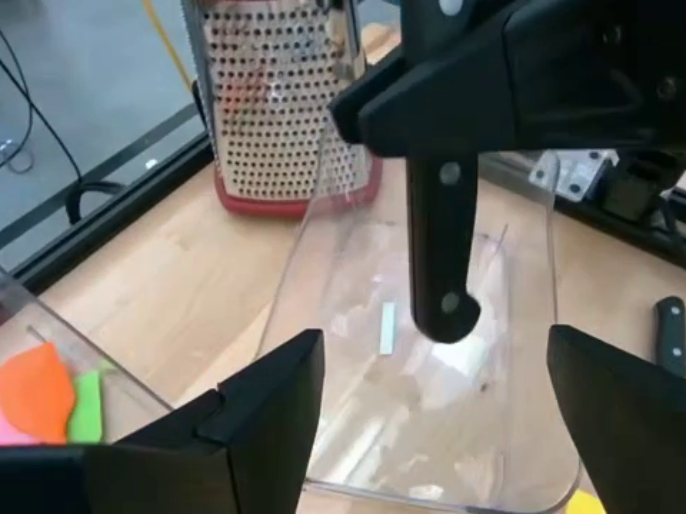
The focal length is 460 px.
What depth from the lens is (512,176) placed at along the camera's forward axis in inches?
16.79

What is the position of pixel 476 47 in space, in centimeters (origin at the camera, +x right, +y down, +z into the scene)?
(2.9, -4.5, 9.6)

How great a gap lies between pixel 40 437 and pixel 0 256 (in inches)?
61.11

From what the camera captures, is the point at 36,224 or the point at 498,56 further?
the point at 36,224

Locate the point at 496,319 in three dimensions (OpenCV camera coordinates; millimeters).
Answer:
(122, 49, 355)

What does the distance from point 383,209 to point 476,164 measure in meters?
0.323

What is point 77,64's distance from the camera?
2.296 metres

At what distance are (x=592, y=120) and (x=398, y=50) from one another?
0.050 m

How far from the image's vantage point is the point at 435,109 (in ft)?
0.331

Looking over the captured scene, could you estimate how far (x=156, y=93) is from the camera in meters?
2.124

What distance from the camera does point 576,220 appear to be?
0.406 meters

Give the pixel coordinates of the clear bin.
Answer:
[343,286]

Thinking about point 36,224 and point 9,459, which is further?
point 36,224

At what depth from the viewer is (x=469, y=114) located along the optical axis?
10.2cm

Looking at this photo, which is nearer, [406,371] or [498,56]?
[498,56]

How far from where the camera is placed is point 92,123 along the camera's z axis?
6.591 feet

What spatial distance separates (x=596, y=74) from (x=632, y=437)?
84 millimetres

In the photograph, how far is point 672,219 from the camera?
363 mm
